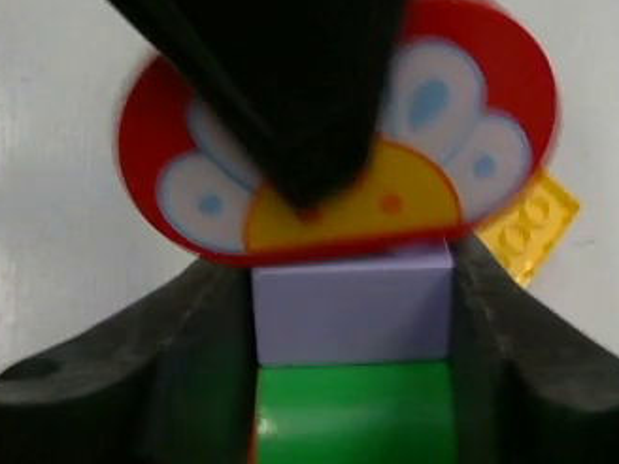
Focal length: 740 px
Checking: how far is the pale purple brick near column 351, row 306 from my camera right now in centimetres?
11.8
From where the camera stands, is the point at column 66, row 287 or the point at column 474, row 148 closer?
point at column 474, row 148
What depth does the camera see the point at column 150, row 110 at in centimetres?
10.0
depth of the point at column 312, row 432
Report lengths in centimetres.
12.0
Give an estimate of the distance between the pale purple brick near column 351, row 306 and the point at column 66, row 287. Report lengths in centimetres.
23.4
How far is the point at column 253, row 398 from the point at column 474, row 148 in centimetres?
5.5
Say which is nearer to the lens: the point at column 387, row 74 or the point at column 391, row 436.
point at column 387, row 74
